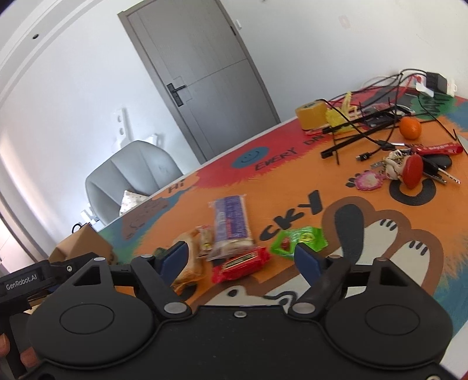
The physical width of the red packet at 241,264 comes out to 2.5 cm.
